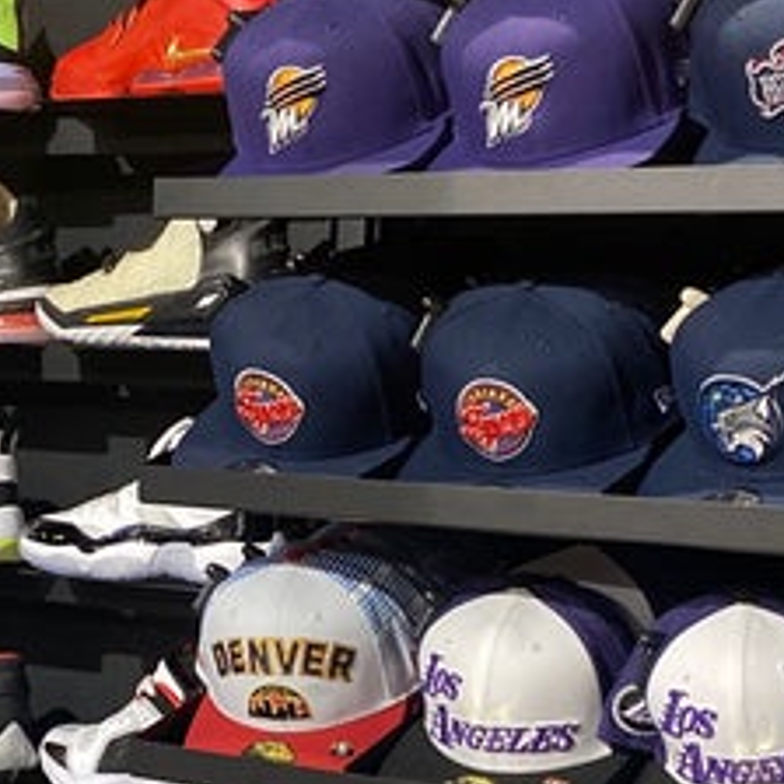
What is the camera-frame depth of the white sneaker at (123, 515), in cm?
256.2
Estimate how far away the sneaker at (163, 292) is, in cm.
250.6
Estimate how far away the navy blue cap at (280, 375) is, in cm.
216.6
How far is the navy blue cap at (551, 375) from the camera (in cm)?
203.7
